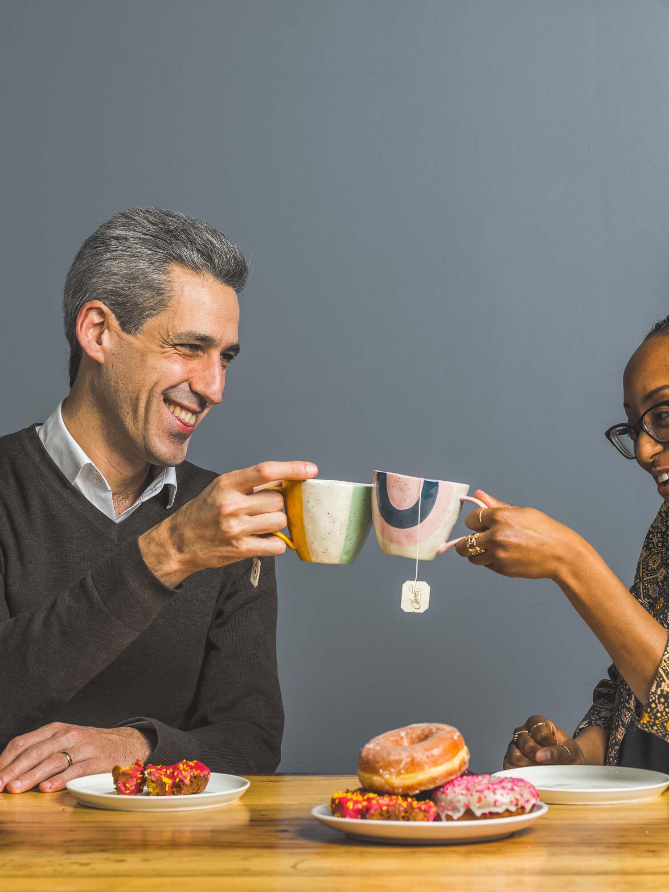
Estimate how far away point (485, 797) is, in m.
1.083
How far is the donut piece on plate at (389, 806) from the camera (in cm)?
107.4
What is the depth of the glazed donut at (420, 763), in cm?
109.5
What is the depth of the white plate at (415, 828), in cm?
106.0
